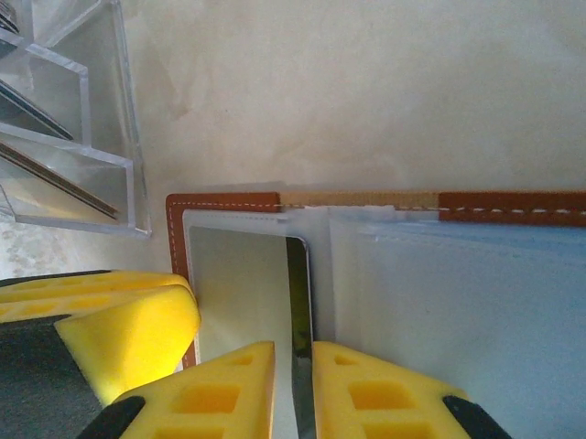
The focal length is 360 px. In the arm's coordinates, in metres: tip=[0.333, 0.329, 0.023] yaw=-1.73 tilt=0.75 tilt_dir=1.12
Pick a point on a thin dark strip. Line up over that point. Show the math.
Thin dark strip: pixel (298, 293)
Spot straight below the gripper: (307, 351)
Offset right in the image ≈ -0.004 m
Offset up in the image ≈ 0.016 m
Image right, in the arm's axes = (cos(yaw), sin(yaw)) = (cos(-1.73), sin(-1.73)) = (-0.159, -0.987)
Image up, in the arm's axes = (-sin(yaw), cos(yaw)) = (0.987, -0.159)
Move = offset right · image right + offset up · image up = -0.004 · (-0.159, -0.987) + 0.016 · (0.987, -0.159) = (0.016, 0.001) m
Goal = tip + move = (0.333, 0.329) + (0.016, 0.001) = (0.349, 0.330) m
Length of the move = √(0.016² + 0.001²) = 0.016 m
Lined up to begin with (within 0.02 m)? 0.016 < 0.02, so yes
